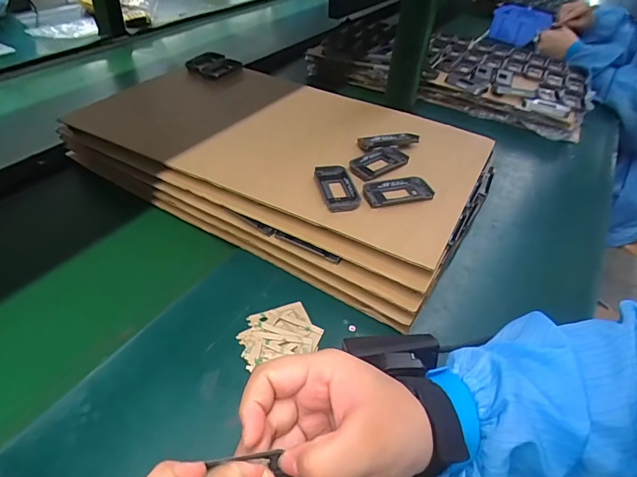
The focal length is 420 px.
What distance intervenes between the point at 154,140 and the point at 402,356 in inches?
20.18

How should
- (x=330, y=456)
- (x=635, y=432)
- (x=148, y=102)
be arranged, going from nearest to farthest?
(x=330, y=456)
(x=635, y=432)
(x=148, y=102)

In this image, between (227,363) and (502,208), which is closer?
(227,363)

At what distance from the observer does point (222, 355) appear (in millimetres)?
366

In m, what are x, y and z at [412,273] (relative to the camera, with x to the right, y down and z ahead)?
(0.088, 0.033, 0.394)

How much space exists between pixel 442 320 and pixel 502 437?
0.670ft

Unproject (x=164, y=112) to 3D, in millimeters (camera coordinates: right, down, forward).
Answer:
(-234, -192, 638)

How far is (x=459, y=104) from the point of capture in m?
0.764

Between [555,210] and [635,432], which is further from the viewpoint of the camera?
[555,210]

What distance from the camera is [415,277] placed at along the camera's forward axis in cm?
39.2

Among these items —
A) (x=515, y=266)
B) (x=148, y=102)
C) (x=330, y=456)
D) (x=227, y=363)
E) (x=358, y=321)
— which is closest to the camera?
(x=330, y=456)

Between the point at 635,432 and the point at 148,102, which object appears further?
the point at 148,102

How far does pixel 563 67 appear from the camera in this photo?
817 mm

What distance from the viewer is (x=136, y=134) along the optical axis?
0.631m

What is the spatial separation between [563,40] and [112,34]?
0.981 meters

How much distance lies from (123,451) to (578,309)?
0.492m

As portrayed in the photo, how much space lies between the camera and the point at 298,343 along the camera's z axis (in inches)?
14.92

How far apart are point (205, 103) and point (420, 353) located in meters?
0.520

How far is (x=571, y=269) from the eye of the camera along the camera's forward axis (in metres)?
0.524

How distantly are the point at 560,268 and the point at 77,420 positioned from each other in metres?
0.534

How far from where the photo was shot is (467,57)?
0.832 metres

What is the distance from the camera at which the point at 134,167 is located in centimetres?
51.1

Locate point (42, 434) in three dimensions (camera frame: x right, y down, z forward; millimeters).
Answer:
(-201, 143, 306)
